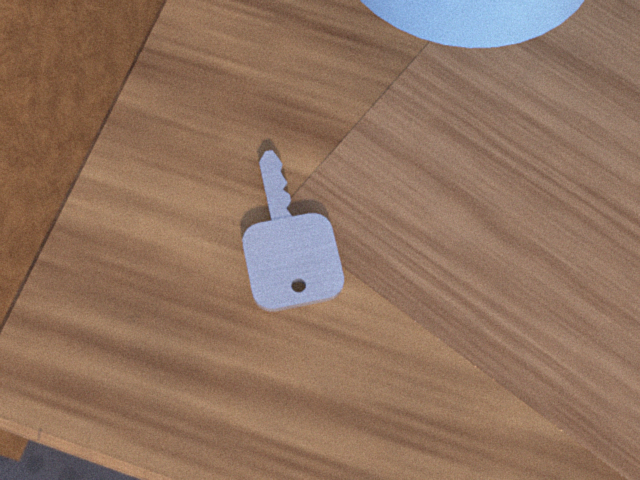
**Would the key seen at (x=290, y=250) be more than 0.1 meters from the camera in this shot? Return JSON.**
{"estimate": true}

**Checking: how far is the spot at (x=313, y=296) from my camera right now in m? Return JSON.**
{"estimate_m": 0.212}

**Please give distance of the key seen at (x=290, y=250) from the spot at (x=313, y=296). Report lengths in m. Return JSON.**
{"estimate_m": 0.014}

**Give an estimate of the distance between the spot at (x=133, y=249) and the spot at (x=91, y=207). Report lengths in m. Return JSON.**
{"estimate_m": 0.018}

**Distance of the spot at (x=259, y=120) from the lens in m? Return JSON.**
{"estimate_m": 0.234}

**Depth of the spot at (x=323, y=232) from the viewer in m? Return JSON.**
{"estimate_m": 0.218}

